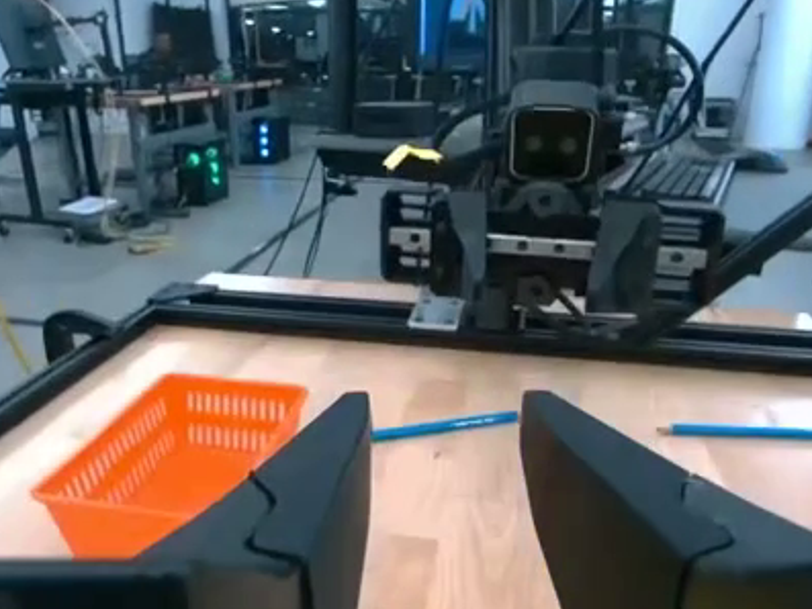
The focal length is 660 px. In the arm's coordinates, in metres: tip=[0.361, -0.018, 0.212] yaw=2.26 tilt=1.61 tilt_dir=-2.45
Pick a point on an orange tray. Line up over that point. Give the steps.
Orange tray: pixel (203, 428)
Where the gripper would land: below the image
Error right in the image ≈ -0.148 m
Error up in the image ≈ 0.338 m
Image right, in the arm's axes = (cos(yaw), sin(yaw)) = (cos(2.26), sin(2.26)) = (-0.636, 0.772)
Image up, in the arm's axes = (-sin(yaw), cos(yaw)) = (-0.772, -0.636)
Move = error right * image right + error up * image up = -0.148 * (-0.636, 0.772) + 0.338 * (-0.772, -0.636) = (-0.167, -0.329) m
Goal = tip + move = (0.361, -0.018) + (-0.167, -0.329) = (0.194, -0.347) m
Distance to move = sqrt((-0.167)^2 + (-0.329)^2) = 0.369 m
Lined up already (within 0.02 m)? 0.369 >= 0.02, so no
